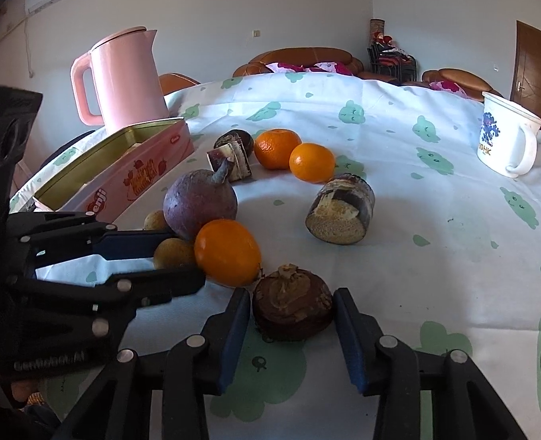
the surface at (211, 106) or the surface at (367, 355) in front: surface at (367, 355)
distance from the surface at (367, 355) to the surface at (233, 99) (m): 0.470
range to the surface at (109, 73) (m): 0.316
